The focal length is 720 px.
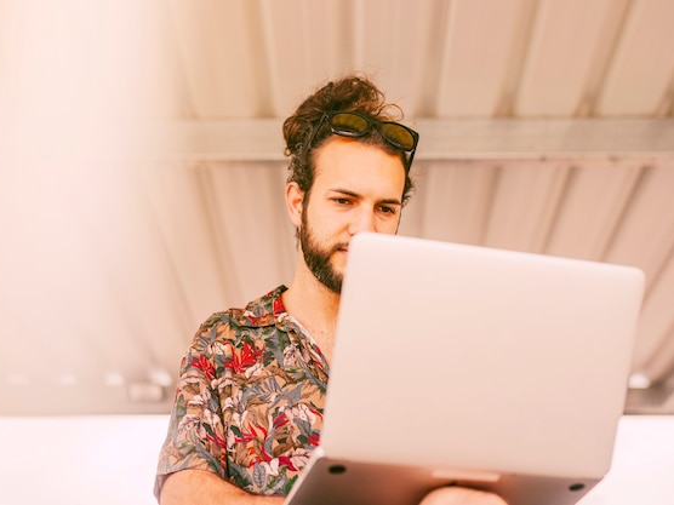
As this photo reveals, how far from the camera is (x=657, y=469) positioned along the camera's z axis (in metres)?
3.32

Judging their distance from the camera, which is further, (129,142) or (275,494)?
(129,142)

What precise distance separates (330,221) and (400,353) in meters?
0.80

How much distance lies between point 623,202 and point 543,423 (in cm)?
235

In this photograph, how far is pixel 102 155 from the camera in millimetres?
2513

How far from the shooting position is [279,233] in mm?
3154

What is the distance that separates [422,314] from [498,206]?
2.25m

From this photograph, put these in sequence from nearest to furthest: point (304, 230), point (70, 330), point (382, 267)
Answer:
1. point (382, 267)
2. point (304, 230)
3. point (70, 330)

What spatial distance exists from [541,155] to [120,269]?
1.98 m

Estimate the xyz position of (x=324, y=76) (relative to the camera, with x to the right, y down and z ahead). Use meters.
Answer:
(-0.04, -0.57, 2.34)

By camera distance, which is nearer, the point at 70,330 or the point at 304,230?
the point at 304,230

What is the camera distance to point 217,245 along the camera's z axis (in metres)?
3.23

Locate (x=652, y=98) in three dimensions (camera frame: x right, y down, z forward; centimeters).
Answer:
(105, -51, 243)

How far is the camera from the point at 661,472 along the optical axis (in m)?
3.31

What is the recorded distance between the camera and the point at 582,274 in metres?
0.85

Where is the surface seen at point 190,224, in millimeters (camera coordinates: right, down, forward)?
(-621, -118, 3059)

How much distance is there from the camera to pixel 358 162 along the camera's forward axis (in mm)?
1612

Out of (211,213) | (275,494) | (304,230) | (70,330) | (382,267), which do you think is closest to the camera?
(382,267)

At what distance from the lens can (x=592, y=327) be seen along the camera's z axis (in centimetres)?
85

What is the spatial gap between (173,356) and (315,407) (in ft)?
10.1

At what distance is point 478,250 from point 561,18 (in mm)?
1580

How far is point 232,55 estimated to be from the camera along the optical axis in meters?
2.27

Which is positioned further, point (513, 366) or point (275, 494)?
point (275, 494)
